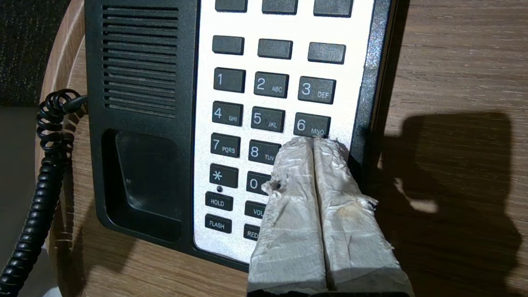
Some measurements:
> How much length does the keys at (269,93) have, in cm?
1.5 centimetres
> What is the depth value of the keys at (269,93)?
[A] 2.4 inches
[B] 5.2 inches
[B] 5.2 inches
